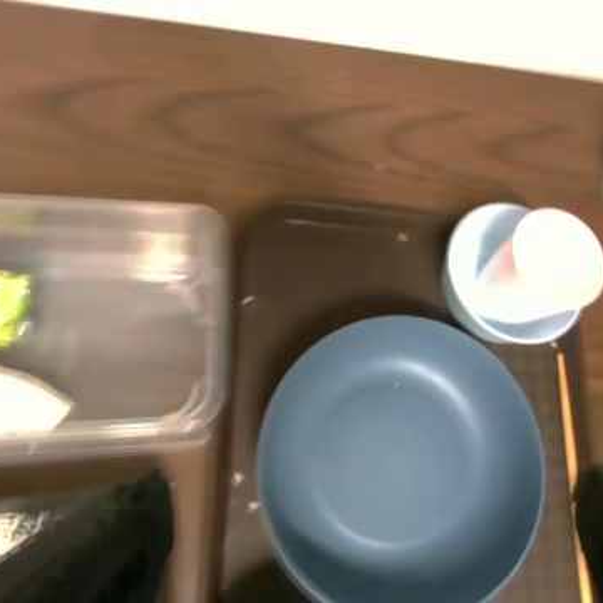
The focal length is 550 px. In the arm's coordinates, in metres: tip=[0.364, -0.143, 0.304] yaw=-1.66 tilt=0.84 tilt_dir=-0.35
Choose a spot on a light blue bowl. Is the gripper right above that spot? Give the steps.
Light blue bowl: pixel (401, 449)
Spot straight below the gripper: (244, 497)
Offset right in the image ~ 0.113 m
Offset up in the image ~ 0.036 m
Image right, in the arm's axes = (cos(yaw), sin(yaw)) = (cos(-1.66), sin(-1.66)) = (-0.089, -0.996)
Image up, in the arm's axes = (-sin(yaw), cos(yaw)) = (0.996, -0.089)
Move = offset right * image right + offset up * image up = 0.113 * (-0.089, -0.996) + 0.036 * (0.996, -0.089) = (0.026, -0.116) m
Goal = tip + move = (0.364, -0.143) + (0.026, -0.116) = (0.390, -0.259) m
Length of the move = sqrt(0.026**2 + (-0.116)**2) = 0.119 m
Lined up (within 0.02 m)? 0.119 >= 0.02, so no
